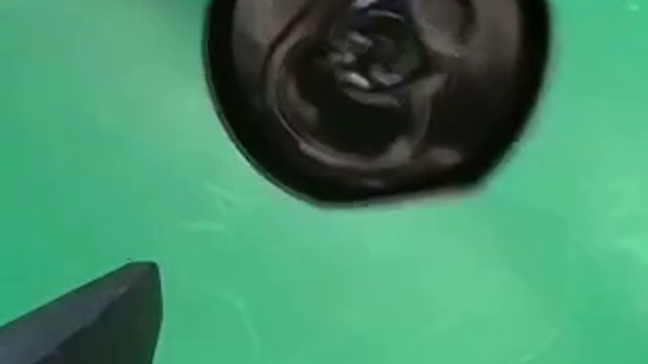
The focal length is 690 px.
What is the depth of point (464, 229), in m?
0.278
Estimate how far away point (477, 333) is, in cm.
29.0
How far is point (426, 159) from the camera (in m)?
0.155
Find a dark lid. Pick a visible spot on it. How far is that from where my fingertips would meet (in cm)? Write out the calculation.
Where the fingertips would meet: pixel (435, 302), depth ≈ 10.9 cm
Dark lid: pixel (375, 37), depth ≈ 14.7 cm
Ahead = object depth − fingertip depth = 14.7 − 10.9 = 3.8 cm
Right of the fingertips ≈ -0.9 cm
Down from the fingertips ≈ -5.0 cm
Total distance = √(ahead² + right² + down²) = √(3.8² + (-0.9)² + (-5.0)²) = 6.3 cm
